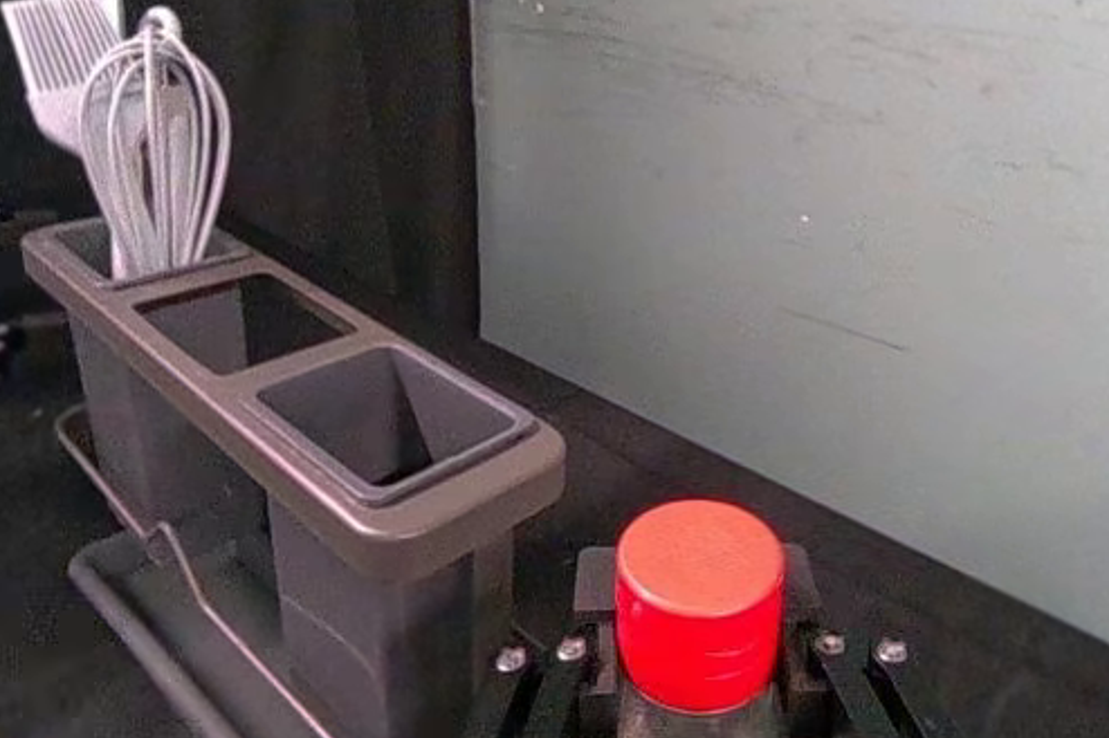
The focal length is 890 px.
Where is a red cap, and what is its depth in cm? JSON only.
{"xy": [699, 609], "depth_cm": 12.0}
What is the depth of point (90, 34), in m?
0.303
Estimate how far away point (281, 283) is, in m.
0.304
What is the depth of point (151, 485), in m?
0.322
